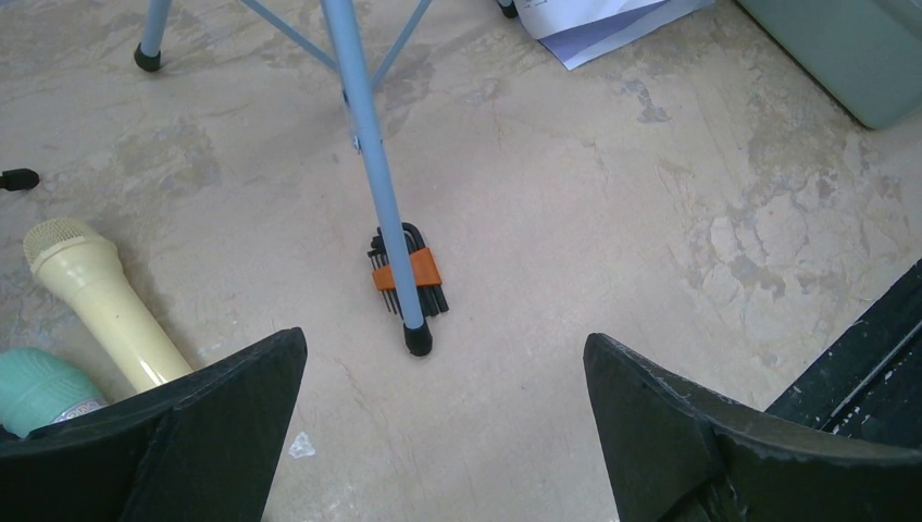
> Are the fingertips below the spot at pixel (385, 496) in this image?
no
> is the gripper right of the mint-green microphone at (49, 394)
yes
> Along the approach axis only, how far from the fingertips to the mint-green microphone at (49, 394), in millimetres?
approximately 50 mm
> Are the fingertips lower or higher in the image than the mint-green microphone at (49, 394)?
higher
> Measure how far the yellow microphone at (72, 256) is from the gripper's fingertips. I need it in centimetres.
approximately 31.2 cm
